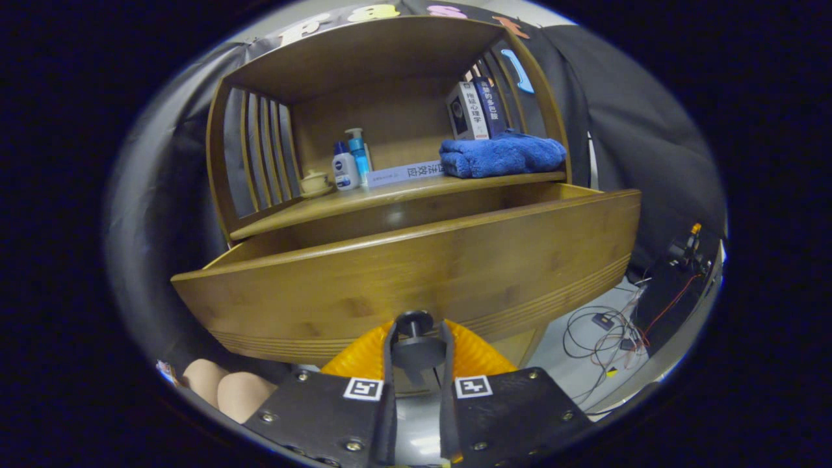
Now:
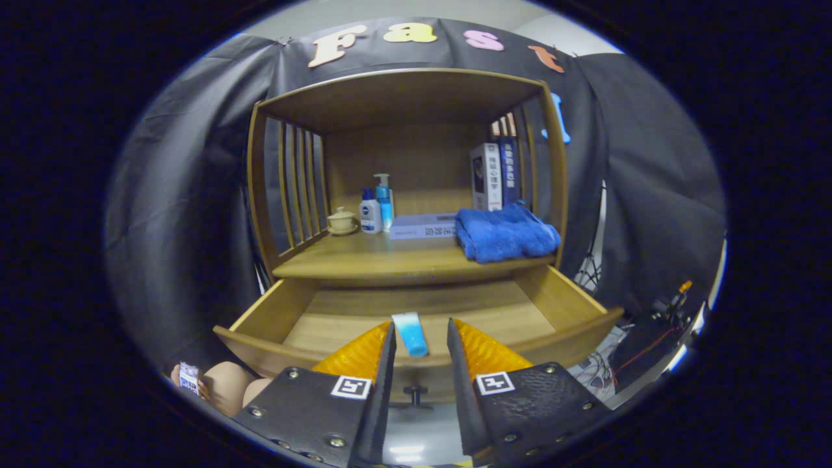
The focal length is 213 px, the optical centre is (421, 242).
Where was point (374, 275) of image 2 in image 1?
[348, 209]
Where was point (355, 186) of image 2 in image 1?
[327, 148]
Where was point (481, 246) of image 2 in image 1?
[476, 155]
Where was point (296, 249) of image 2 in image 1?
[262, 213]
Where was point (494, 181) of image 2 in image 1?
[476, 114]
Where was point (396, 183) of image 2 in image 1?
[371, 138]
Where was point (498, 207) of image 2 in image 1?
[485, 138]
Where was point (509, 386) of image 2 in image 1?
on the gripper
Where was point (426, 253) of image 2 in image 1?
[412, 185]
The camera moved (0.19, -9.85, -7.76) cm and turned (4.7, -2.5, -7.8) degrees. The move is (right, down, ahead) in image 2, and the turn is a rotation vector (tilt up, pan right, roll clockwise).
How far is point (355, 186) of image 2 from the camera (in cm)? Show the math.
Same point in image 1: (327, 148)
Lens distortion: too large to triangulate
Depth by eye ≈ 63.1 cm
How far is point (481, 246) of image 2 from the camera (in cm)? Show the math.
Same point in image 1: (476, 155)
Lens distortion: too large to triangulate
Depth by eye ≈ 32.6 cm
